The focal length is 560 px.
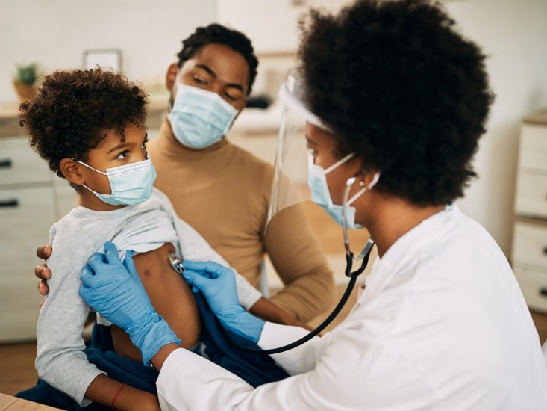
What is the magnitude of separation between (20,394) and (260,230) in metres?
0.73

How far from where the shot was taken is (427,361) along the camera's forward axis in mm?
771

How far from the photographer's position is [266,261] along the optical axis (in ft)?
12.1

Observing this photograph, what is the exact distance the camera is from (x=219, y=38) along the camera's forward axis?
1557 mm

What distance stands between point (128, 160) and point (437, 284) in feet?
2.33

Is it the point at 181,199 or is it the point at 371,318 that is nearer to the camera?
the point at 371,318

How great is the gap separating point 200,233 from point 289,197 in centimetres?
51

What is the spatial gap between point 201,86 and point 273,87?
3.80 metres

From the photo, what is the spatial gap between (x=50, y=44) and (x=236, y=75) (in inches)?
69.8

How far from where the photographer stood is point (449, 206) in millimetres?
924

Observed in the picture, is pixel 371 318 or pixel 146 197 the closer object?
pixel 371 318

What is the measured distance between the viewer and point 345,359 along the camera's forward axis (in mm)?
801

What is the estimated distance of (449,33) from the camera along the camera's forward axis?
0.82 metres

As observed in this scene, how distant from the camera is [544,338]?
2.42 meters

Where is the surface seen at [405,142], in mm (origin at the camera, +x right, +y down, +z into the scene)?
(194, -93, 817)

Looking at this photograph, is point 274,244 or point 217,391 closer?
point 217,391

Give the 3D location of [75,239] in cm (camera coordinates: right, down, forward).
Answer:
(-41, 7, 115)

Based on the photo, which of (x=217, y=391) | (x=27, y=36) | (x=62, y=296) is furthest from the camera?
(x=27, y=36)

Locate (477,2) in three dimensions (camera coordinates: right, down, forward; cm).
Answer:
(114, -113, 311)

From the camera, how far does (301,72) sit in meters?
0.92

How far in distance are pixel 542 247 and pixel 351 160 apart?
2.16 m

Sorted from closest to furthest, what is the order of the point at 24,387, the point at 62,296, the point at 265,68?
the point at 62,296, the point at 24,387, the point at 265,68

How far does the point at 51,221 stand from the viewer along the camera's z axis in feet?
8.44
